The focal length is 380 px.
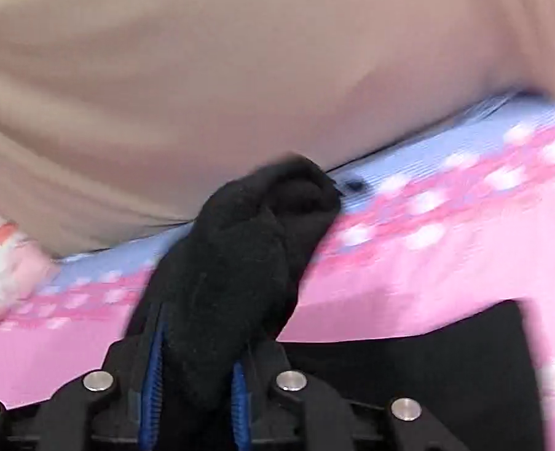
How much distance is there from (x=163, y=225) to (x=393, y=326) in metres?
0.48

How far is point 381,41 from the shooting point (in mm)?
402

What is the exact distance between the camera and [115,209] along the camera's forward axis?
0.64 meters

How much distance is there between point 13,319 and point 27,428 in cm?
80.6

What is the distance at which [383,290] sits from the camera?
0.36 meters

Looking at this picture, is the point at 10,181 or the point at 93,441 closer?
the point at 93,441

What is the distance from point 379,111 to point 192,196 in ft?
1.05

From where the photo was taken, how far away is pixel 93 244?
0.74 metres

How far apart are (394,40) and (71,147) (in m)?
0.49

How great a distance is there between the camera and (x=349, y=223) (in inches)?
18.71

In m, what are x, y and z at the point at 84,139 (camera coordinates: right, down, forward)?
(-0.288, -0.130, 0.508)

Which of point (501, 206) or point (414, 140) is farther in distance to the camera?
point (414, 140)

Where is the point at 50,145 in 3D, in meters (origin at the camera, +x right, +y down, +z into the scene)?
(-0.365, -0.131, 0.527)

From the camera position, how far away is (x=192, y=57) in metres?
0.41

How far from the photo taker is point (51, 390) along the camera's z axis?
423mm

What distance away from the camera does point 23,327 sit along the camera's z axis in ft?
2.00

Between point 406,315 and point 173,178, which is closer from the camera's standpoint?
point 406,315
